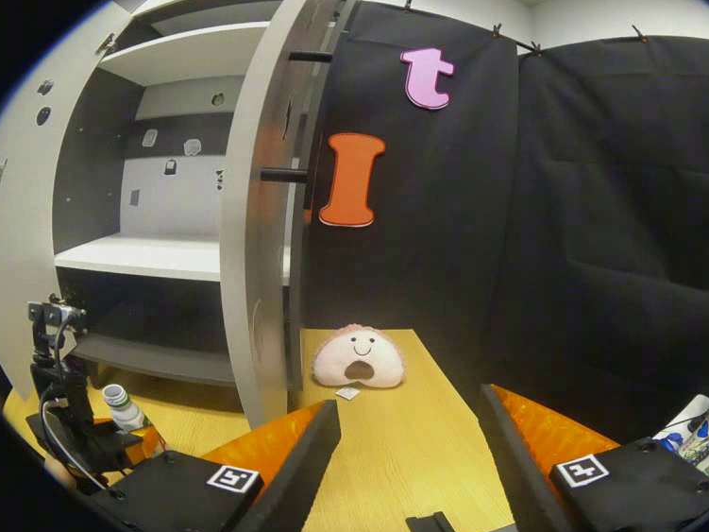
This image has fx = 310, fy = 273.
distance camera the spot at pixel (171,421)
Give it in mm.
457 mm, roughly.

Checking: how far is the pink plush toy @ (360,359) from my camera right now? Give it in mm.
Maybe 651 mm.

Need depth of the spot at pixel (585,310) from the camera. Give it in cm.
It's roughly 72.5 cm from the lens.

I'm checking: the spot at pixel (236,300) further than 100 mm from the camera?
yes

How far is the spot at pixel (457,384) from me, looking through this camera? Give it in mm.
Maybe 1167 mm.

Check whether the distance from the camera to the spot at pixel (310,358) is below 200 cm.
yes

